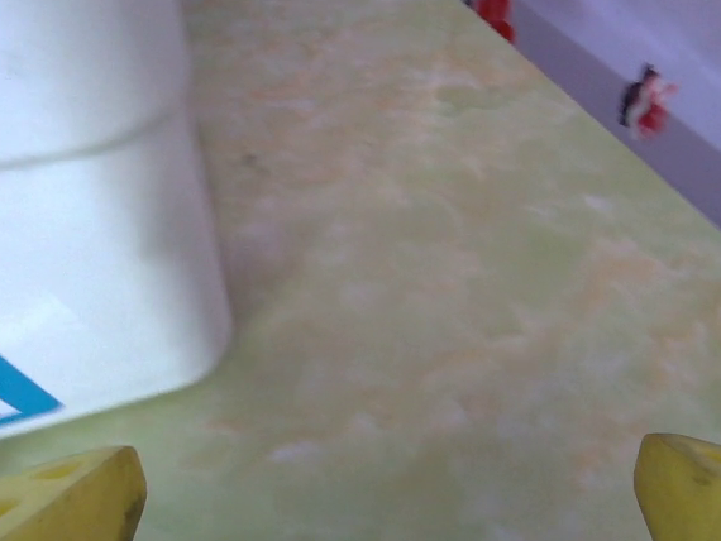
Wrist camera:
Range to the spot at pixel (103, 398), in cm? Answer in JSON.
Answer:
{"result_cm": 14.8}
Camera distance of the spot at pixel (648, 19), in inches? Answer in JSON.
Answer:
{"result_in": 11.6}
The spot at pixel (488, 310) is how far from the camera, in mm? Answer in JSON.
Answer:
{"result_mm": 190}
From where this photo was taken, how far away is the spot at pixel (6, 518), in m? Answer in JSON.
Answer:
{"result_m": 0.068}
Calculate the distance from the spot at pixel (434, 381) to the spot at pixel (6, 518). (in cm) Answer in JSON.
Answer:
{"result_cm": 12.6}
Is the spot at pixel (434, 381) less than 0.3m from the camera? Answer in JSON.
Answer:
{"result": true}
